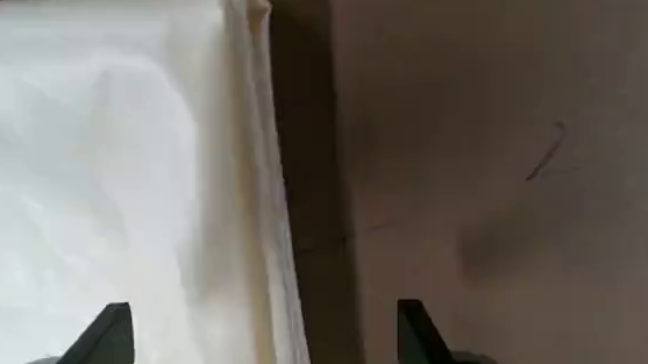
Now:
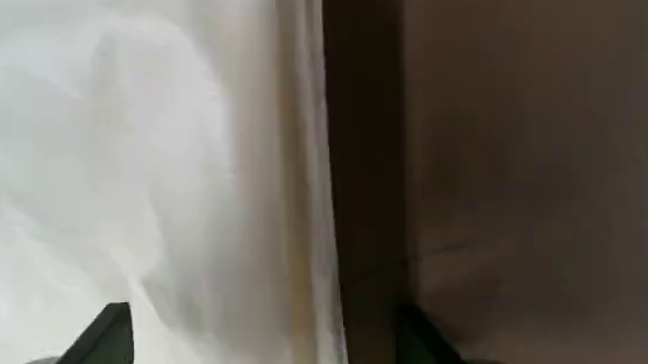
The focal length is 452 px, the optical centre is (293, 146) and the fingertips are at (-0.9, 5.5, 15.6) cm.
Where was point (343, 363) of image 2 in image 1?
[296, 318]
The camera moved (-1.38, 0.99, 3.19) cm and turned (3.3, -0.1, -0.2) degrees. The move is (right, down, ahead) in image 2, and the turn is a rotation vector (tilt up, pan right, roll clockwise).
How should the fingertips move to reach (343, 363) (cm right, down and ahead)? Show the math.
Match in image 1: (296, 318)
Lens distortion: small
Corrected for the turn = (296, 318) rotated by (-3.3, 0.1, 0.2) degrees = (296, 349)
Shift in x = 296 - 343 = -47 px
Pixels from centre = 296 - 293 = 3 px
Depth = (focal length * move right - pixels from centre * move ahead) / shift = (452 * (-1.38) - 3 * 3.19) / (-47) = (-623.76 - 9.57) / (-47) = -633.33 / (-47) = 13.5 cm
Right of the camera = (x - centre x) * depth / focal length = (343 - 293) * 13.5 / 452 = 1.5 cm
Down from the camera = (y - centre y) * depth / focal length = (363 - 146) * 13.5 / 452 = 6.5 cm
Offset = (right, down, depth) - fingertips = (1.5, 6.5, 13.5) - (-0.9, 5.5, 15.6) = (2.4, 1.0, -2.1) cm
Would the fingertips close on that exact spot? maybe
